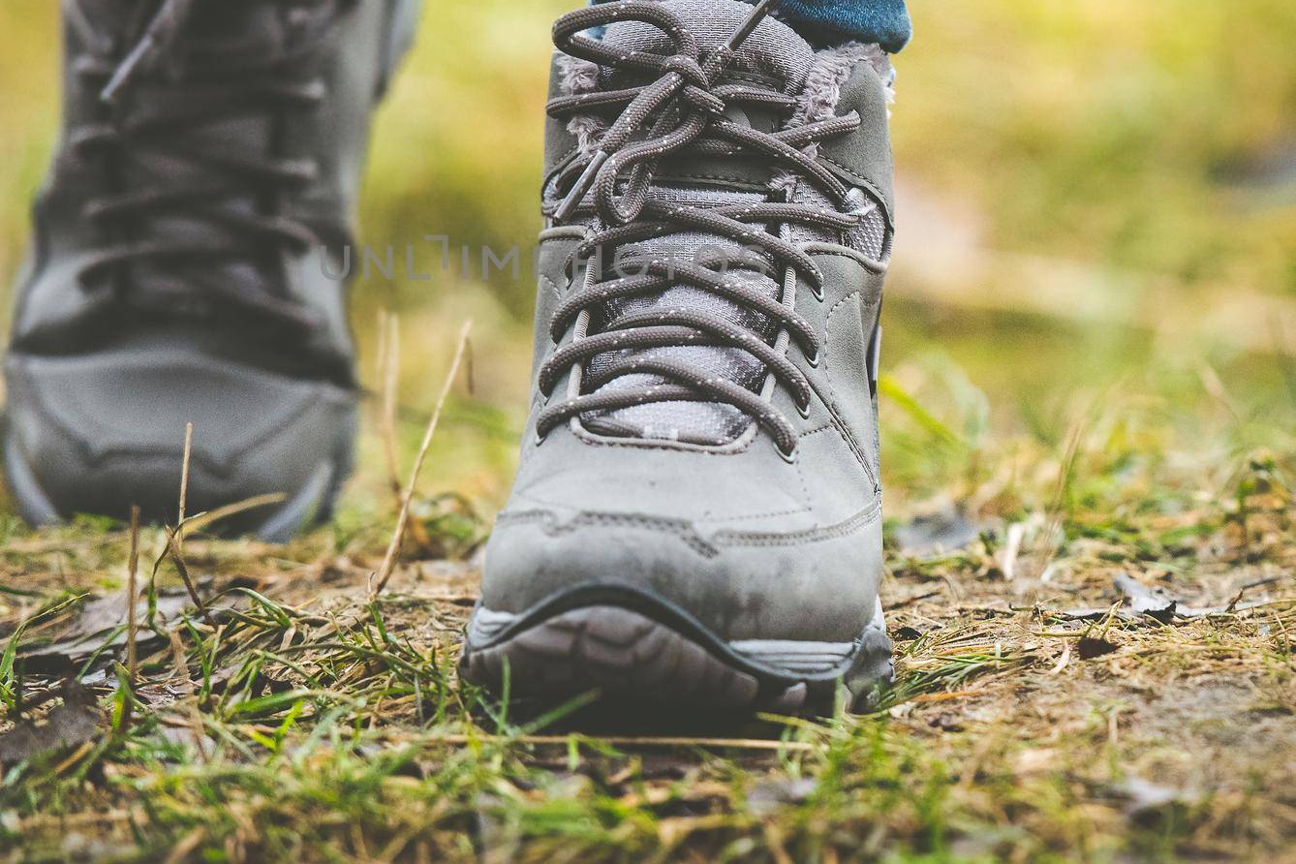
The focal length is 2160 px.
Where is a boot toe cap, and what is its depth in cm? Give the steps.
Position in the image: (146, 425)
Edge pixels: (4, 428), (351, 447)
Span in the image = √((351 - 4)² + (447 - 428)²) = 348 px
Actual span ≈ 11.1 cm
Distance = focal length · actual span / span in the image = 2160 · 11.1 / 348 = 68.9 cm
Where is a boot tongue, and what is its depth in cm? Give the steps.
Position in the image: (715, 193)
Edge pixels: (675, 438), (740, 1)
Span in the image = √((740 - 675)² + (438 - 1)²) = 442 px
Actual span ≈ 10.9 cm
Distance = focal length · actual span / span in the image = 2160 · 10.9 / 442 = 53.3 cm
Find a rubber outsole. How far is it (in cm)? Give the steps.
Position in the image: (663, 658)
Edge pixels: (467, 639), (892, 673)
Span in the image = √((892 - 467)² + (673 - 639)²) = 426 px
Actual span ≈ 9.2 cm
Distance = focal length · actual span / span in the image = 2160 · 9.2 / 426 = 46.6 cm
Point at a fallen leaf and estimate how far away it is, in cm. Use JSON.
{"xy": [50, 732], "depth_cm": 48.4}
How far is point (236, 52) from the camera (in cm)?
70.2
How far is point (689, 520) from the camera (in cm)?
48.1
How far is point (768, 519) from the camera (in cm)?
49.2
